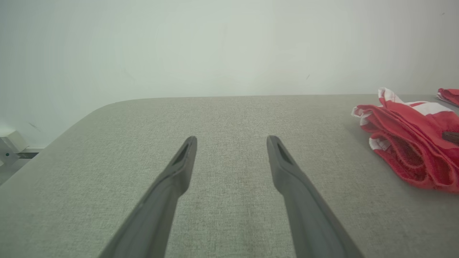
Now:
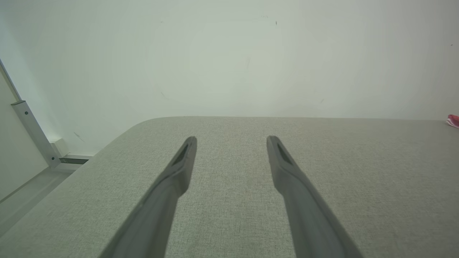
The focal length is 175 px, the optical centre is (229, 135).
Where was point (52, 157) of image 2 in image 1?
[6, 153]
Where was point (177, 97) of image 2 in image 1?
[145, 76]
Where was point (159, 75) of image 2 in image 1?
[119, 49]
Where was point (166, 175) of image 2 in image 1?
on the gripper
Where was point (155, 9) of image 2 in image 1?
out of view
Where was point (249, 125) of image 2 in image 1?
[228, 106]
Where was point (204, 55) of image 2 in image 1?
[172, 23]
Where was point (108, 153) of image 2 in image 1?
[53, 149]
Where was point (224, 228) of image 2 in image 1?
[195, 247]
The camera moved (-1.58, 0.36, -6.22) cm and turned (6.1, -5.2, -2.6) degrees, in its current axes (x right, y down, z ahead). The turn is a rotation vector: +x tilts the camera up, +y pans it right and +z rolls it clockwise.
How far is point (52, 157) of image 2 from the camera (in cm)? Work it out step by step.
In image 1: (6, 153)
Lens distortion: too large to triangulate
Estimated depth ≈ 78.3 cm
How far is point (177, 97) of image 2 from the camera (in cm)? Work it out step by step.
In image 1: (145, 76)
Lens distortion: small
With the camera's turn undone = (145, 76) rotated by (-6.1, 5.2, 2.6) degrees = (168, 95)
Parallax in x = 168 - 177 = -9 px, too small to triangulate
Estimated depth ≈ 67.5 cm
